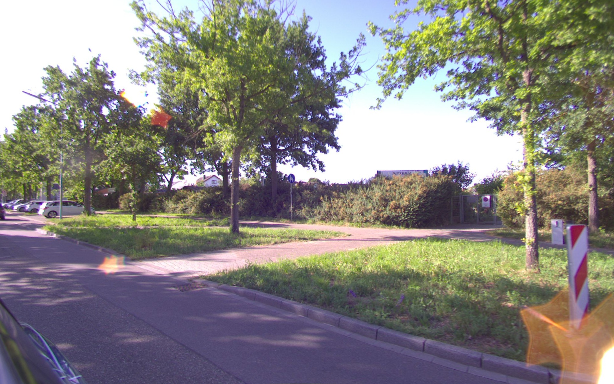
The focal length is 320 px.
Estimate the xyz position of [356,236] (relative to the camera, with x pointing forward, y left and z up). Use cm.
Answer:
(1284, -218, -179)

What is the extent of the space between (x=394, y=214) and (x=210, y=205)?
17159 millimetres

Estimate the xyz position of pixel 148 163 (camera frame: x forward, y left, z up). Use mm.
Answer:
(19276, 9263, 1593)

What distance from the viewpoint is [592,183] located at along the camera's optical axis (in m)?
12.1

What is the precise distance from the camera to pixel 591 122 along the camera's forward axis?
9.19 metres

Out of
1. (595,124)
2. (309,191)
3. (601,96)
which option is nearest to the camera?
(595,124)

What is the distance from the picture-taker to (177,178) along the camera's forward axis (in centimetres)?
3608

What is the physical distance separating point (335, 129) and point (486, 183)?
12285 mm

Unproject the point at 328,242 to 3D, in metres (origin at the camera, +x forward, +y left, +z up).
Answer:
(11.49, -0.96, -1.79)

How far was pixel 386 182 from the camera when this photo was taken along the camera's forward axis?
1740 cm

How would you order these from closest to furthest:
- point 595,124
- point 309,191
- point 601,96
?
point 595,124 → point 601,96 → point 309,191

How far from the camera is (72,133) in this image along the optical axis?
2288 centimetres

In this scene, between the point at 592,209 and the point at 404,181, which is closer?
the point at 592,209

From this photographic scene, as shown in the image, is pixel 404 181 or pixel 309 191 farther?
pixel 309 191

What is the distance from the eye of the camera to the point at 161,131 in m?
26.6

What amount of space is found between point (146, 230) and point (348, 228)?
958cm

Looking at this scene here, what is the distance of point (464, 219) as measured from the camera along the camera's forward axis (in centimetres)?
1864

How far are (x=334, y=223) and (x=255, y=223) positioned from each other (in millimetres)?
5389

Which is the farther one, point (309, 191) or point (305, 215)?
point (309, 191)

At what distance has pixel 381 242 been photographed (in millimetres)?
11187

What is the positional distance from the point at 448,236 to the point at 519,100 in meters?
7.32

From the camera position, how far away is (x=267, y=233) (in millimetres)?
13136

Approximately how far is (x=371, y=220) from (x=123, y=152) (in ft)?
44.7
